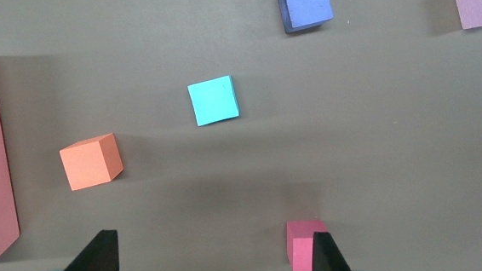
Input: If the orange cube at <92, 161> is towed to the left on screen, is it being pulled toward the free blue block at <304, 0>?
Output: no
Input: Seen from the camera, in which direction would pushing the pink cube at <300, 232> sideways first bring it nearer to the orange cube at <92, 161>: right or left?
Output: left
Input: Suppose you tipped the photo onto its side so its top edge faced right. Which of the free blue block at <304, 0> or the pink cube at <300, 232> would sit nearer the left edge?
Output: the pink cube
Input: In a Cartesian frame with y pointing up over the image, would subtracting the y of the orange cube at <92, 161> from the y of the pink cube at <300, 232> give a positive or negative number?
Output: negative
